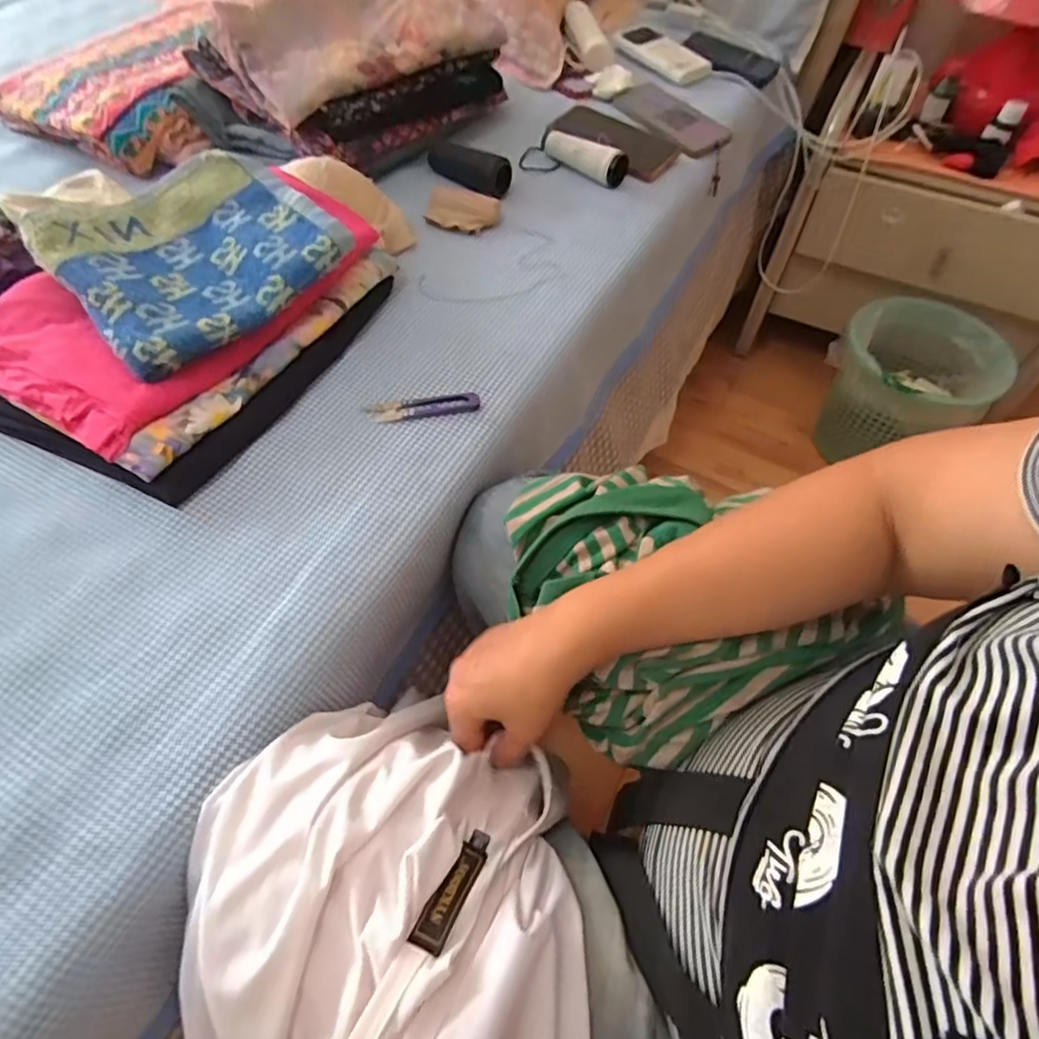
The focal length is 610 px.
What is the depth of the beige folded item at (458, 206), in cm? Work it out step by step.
Endpoints: (428, 202), (499, 222)
Real size ≈ 8.2 cm
Size in the image = √((499 − 428)² + (222 − 202)²) = 74 px
Depth = focal length × real size / size in the image = 610 × 8.2 / 74 = 67.6 cm
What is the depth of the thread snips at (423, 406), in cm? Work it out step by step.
Endpoints: (369, 416), (480, 400)
Real size ≈ 9.9 cm
Size in the image = √((480 − 369)² + (416 − 400)²) = 112 px
Depth = focal length × real size / size in the image = 610 × 9.9 / 112 = 53.9 cm
